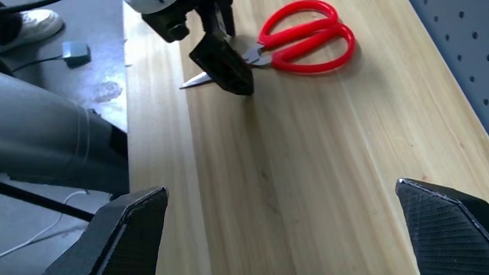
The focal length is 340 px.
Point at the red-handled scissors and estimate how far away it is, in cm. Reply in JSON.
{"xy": [320, 31], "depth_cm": 32.3}
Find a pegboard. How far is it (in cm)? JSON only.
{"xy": [473, 10], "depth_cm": 27.0}
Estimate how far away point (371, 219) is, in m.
0.241
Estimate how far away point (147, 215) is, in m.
0.086
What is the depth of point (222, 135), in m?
0.278
